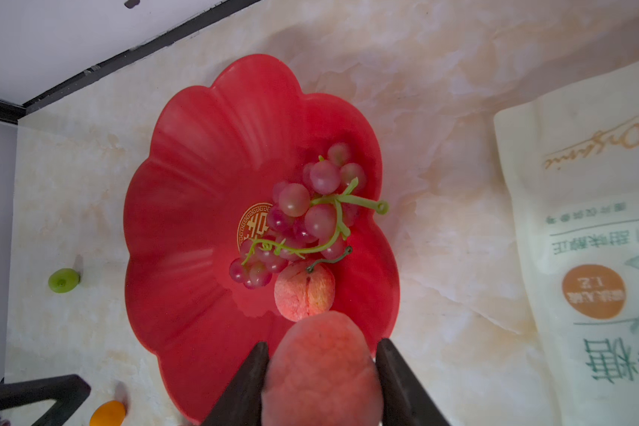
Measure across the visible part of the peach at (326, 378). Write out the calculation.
True size ≈ 3.4 cm
Endpoints: (265, 378), (378, 378)
Size in pixels = 378 - 265 = 113 px
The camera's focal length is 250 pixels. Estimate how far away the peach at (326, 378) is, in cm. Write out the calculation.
Distance = focal length × true size / size in pixels = 250 × 3.4 / 113 = 7.5 cm
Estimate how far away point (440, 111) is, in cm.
17.3
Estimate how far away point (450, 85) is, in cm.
17.1
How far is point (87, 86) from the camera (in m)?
0.39
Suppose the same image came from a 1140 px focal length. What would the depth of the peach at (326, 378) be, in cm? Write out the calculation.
Distance = focal length × true size / size in pixels = 1140 × 3.4 / 113 = 34.3 cm
